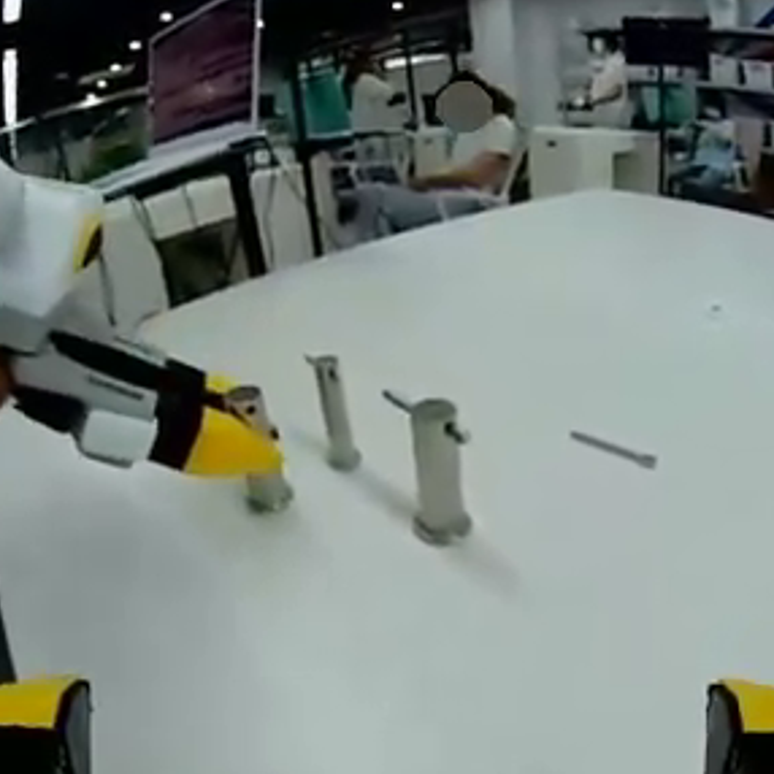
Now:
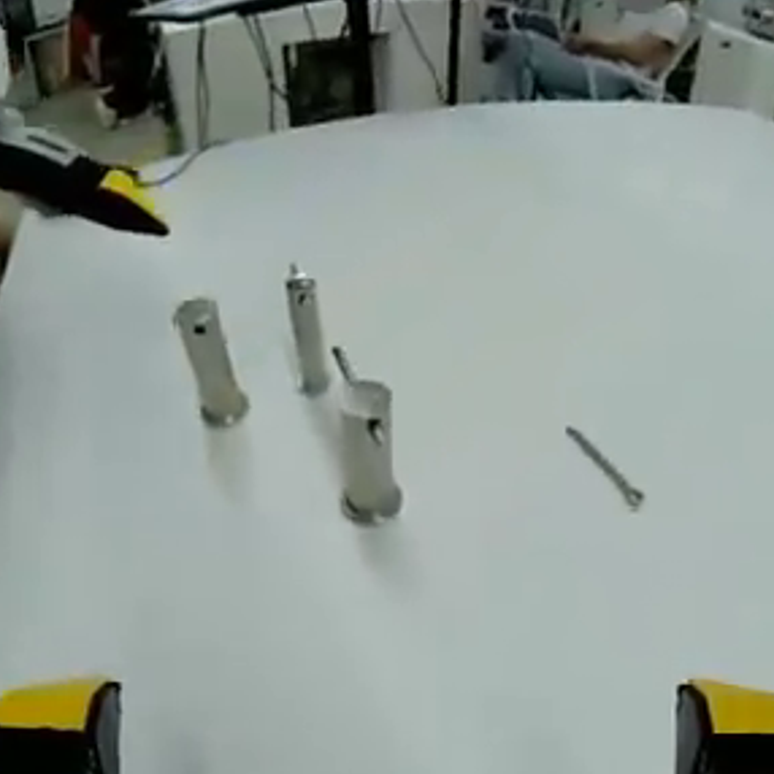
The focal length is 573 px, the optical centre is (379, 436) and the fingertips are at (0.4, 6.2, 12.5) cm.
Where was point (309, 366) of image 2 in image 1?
[340, 447]
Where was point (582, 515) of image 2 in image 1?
[616, 496]
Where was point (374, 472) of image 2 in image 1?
[449, 487]
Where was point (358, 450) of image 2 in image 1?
[430, 464]
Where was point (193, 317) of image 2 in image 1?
[241, 402]
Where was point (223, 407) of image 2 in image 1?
[268, 496]
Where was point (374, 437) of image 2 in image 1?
[452, 437]
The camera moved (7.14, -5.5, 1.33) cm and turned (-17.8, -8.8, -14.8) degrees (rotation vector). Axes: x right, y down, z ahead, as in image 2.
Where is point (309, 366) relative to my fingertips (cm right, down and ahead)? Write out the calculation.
Same point in image 1: (340, 447)
Lens distortion: small
Corrected for the turn = (340, 447) rotated by (17.8, 8.8, 14.8) degrees = (450, 266)
Parallax in x = 450 - 309 = 141 px
Pixels from centre = 450 - 379 = 71 px
Depth = (focal length * move right - pixels from centre * move ahead) / parallax = (573 * 7.14 - 71 * 1.33) / 141 = (4091.22 - 94.43) / 141 = 3996.79 / 141 = 28.3 cm
Right of the camera = (x - centre x) * depth / focal length = (309 - 379) * 28.3 / 573 = -3.5 cm
Down from the camera = (y - centre y) * depth / focal length = (366 - 436) * 28.3 / 573 = -3.5 cm
Offset = (right, down, depth) - fingertips = (-3.5, -3.5, 28.3) - (0.4, 6.2, 12.5) = (-3.9, -9.7, 15.8) cm
Would the fingertips close on that exact spot? no
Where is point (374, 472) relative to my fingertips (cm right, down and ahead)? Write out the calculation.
Same point in image 1: (449, 487)
Lens distortion: small
Corrected for the turn = (449, 487) rotated by (17.8, 8.8, 14.8) degrees = (550, 336)
Parallax in x = 550 - 374 = 176 px
Pixels from centre = 550 - 379 = 171 px
Depth = (focal length * move right - pixels from centre * move ahead) / parallax = (573 * 7.14 - 171 * 1.33) / 176 = (4091.22 - 227.43) / 176 = 3863.79 / 176 = 22.0 cm
Right of the camera = (x - centre x) * depth / focal length = (374 - 379) * 22.0 / 573 = -0.2 cm
Down from the camera = (y - centre y) * depth / focal length = (472 - 436) * 22.0 / 573 = 1.4 cm
Offset = (right, down, depth) - fingertips = (-0.2, 1.4, 22.0) - (0.4, 6.2, 12.5) = (-0.6, -4.8, 9.5) cm
Would the fingertips close on that exact spot? no
